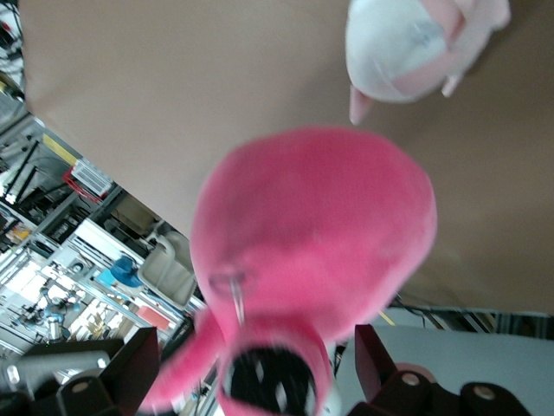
* **Camera frame vertical offset sign from the gripper's centerline for the pink toy @ <314, 224>:** up
* **the pink toy @ <314, 224> along-axis offset from the jaw tips:** 0.071 metres
* **left or right from the jaws to the pink toy @ <314, 224>:** right
